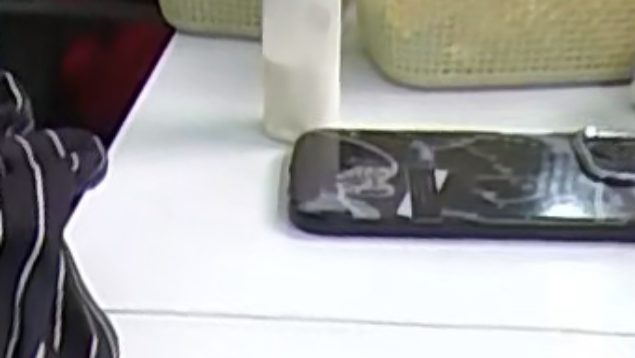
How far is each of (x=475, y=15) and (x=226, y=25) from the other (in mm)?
150

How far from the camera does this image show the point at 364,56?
59.3 cm

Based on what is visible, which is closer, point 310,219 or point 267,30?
point 310,219

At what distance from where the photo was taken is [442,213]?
0.412 meters

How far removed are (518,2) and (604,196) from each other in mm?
129

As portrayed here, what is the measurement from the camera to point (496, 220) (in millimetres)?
409

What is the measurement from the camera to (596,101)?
53.9 cm

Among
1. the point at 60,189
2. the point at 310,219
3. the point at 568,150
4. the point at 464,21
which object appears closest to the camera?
the point at 60,189

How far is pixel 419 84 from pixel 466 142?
8.6 cm

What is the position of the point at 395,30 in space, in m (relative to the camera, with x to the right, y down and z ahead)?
(0.037, -0.071, 0.531)

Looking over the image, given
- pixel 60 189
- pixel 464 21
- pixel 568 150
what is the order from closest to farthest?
pixel 60 189 → pixel 568 150 → pixel 464 21

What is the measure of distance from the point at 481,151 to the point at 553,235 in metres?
0.061

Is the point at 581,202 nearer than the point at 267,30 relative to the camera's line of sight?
Yes

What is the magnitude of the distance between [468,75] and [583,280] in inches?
5.86

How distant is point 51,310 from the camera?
263mm

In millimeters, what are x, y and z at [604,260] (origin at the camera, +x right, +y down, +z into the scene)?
(106, 30, 410)

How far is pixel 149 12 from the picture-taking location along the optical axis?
1.050 meters

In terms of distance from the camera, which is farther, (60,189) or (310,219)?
(310,219)

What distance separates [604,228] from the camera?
0.406m

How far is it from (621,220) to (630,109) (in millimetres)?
124

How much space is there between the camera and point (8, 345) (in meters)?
0.243

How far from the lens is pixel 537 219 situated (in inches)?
16.07

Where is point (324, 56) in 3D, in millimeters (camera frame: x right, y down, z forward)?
(3, -51, 462)
